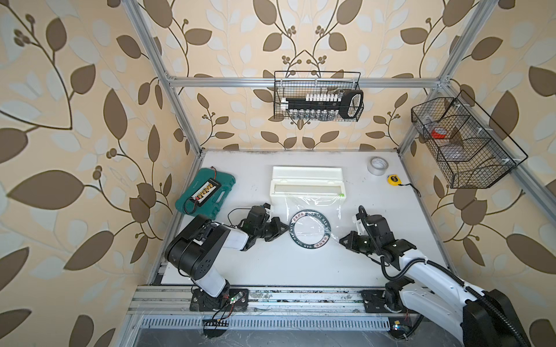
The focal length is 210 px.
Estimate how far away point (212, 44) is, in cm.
83.5
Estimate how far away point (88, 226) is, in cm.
59.1
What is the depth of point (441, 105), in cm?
94.7
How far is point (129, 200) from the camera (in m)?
0.74
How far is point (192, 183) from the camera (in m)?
1.02
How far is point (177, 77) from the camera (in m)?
0.94
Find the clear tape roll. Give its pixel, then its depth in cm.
(376, 166), 115.4 cm
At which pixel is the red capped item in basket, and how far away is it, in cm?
(437, 132), 82.0 cm
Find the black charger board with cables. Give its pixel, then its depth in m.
(201, 196), 0.960 m
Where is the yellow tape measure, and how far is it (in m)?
(393, 179), 1.064 m
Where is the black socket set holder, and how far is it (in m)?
(347, 104), 0.856 m
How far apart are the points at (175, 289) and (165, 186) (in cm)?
42.7
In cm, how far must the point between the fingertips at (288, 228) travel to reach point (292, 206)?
9.6
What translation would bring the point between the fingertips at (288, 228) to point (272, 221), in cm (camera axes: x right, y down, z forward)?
-6.7, -4.4, -6.7
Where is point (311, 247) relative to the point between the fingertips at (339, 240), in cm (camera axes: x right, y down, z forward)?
-11.4, 3.1, 0.9
